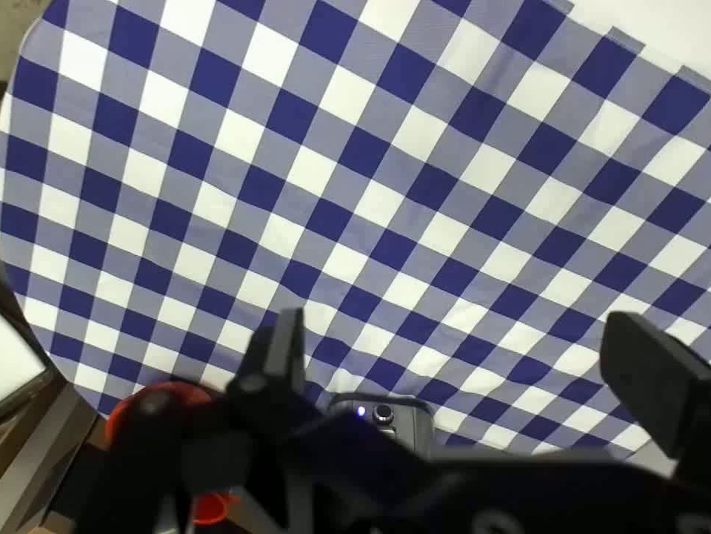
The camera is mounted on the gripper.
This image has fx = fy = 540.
Input: camera distance: point (684, 137) less than point (196, 475)?
Output: nope
Input: Distance of point (352, 97) relative to point (196, 475), in inches? Number only.
Output: 18.2
Input: need distance point (595, 162) to point (537, 476)
(in inches) Number only.
Output: 20.5
Input: In terms of distance from the camera, by what margin does point (352, 97) exceed point (537, 476), in inches? Number only.
Output: 17.0
Input: how far is it point (684, 137) to point (514, 33)
(in inches) Number only.
Output: 7.9
Input: point (81, 67) further than 47 inches from cam
Output: nope
Input: distance camera point (514, 33)
(in inches) Number only.
Output: 19.1
